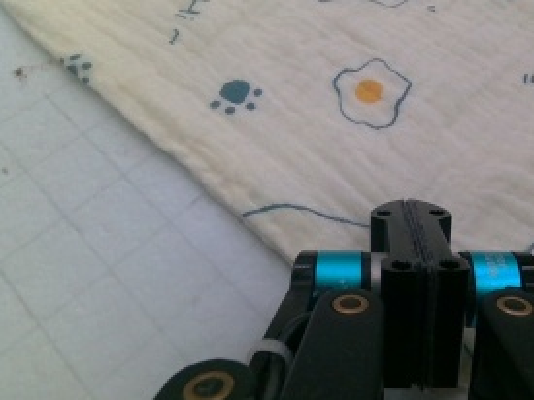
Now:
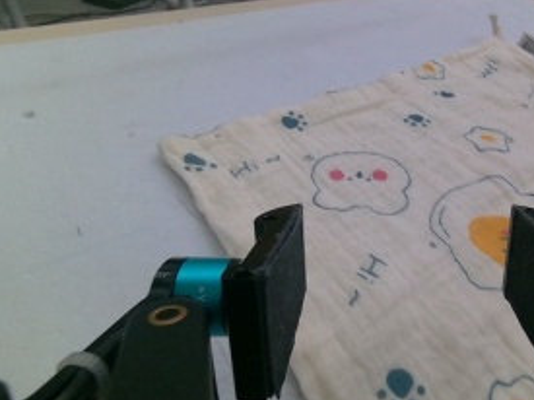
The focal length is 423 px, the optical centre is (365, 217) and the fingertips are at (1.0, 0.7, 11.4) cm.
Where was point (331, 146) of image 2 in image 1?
out of view
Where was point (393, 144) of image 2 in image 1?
out of view
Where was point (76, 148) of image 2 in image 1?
out of view
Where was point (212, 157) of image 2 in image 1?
out of view
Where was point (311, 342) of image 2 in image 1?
[126, 76]
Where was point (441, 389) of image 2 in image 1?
[283, 88]
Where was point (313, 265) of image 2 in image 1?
[126, 16]
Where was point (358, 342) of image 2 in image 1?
[183, 73]
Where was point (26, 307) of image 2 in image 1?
out of view
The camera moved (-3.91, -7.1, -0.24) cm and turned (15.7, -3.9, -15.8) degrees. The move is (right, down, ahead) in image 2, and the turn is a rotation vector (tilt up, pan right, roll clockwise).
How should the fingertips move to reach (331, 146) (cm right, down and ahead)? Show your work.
In image 1: out of view, so can't triangulate
Estimated depth ≈ 24.6 cm
Right of the camera = (x − centre x) × depth / focal length = (331 − 365) × 24.6 / 423 = -2.0 cm
Down from the camera = (y − centre y) × depth / focal length = (146 − 217) × 24.6 / 423 = -4.1 cm
From the fingertips = (right, down, depth) − fingertips = (-2.0, -4.1, 24.6) − (1.0, 0.7, 11.4) = (-3.0, -4.8, 13.2) cm
Is that point where the fingertips would close? no
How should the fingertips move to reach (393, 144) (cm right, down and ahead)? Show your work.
In image 1: out of view, so can't triangulate
Estimated depth ≈ 25.6 cm
Right of the camera = (x − centre x) × depth / focal length = (393 − 365) × 25.6 / 423 = 1.7 cm
Down from the camera = (y − centre y) × depth / focal length = (144 − 217) × 25.6 / 423 = -4.4 cm
From the fingertips = (right, down, depth) − fingertips = (1.7, -4.4, 25.6) − (1.0, 0.7, 11.4) = (0.7, -5.1, 14.2) cm
Is that point where the fingertips would close? no
